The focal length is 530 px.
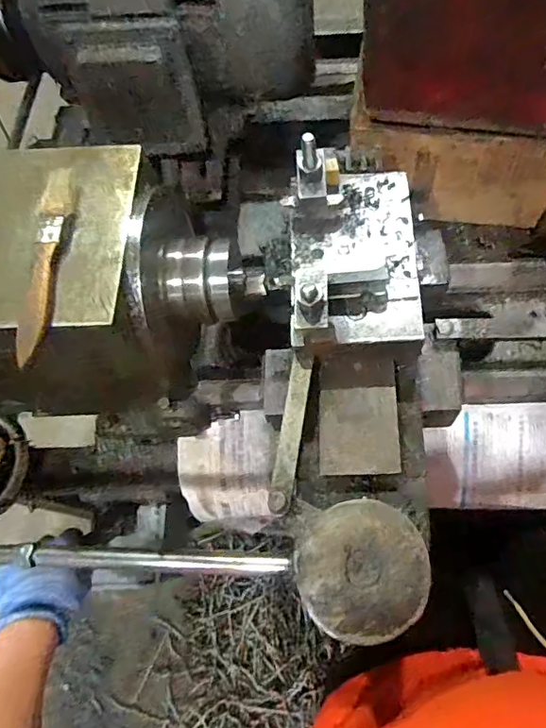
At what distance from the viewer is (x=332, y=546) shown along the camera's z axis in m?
0.411

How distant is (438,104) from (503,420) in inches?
13.39

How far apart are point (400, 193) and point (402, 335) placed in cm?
14.8

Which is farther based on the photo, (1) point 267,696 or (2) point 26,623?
(1) point 267,696

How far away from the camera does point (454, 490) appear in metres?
0.561

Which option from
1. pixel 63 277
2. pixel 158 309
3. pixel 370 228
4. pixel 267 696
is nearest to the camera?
pixel 63 277

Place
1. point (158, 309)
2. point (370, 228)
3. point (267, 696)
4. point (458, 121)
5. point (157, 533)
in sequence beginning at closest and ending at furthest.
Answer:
1. point (158, 309)
2. point (370, 228)
3. point (458, 121)
4. point (157, 533)
5. point (267, 696)

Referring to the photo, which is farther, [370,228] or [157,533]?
[157,533]

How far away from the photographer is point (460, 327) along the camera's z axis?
1.553 feet

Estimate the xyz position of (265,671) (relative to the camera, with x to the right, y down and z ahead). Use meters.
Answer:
(-0.007, 0.634, 1.130)

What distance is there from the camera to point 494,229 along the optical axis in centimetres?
67.9

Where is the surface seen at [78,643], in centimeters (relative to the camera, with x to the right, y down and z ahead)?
(-39.6, 58.2, 118.9)

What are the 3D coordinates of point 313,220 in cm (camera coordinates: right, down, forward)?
(3.9, -13.4, 48.4)

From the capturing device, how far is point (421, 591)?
15.24 inches

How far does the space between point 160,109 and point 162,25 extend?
7.7cm

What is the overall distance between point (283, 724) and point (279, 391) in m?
0.937

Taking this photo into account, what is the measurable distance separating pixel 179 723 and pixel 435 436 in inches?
38.17

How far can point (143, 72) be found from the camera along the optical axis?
20.71 inches

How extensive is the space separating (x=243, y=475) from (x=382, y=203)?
0.331 m

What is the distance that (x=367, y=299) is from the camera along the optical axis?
1.457 feet

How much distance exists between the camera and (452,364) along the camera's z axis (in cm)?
47.9

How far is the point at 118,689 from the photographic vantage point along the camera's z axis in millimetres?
1201

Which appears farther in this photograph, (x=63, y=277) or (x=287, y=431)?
(x=287, y=431)
